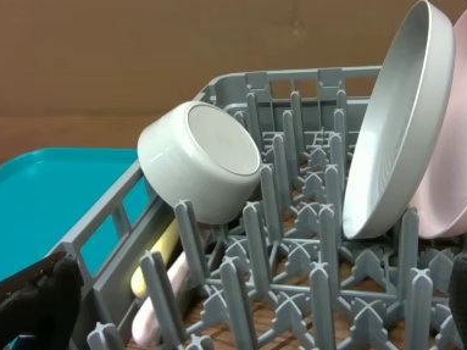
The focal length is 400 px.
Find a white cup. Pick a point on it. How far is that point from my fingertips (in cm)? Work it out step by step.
Where the fingertips would meet: pixel (263, 273), depth ≈ 9.5 cm
White cup: pixel (199, 154), depth ≈ 31.5 cm
Ahead = object depth − fingertip depth = 31.5 − 9.5 = 22.0 cm
Right of the fingertips ≈ -5.2 cm
Down from the fingertips ≈ -1.4 cm
Total distance = √(ahead² + right² + down²) = √(22.0² + (-5.2)² + (-1.4)²) = 22.6 cm
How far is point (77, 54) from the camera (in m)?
0.71
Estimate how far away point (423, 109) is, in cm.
21.6
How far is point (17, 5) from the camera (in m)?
0.70
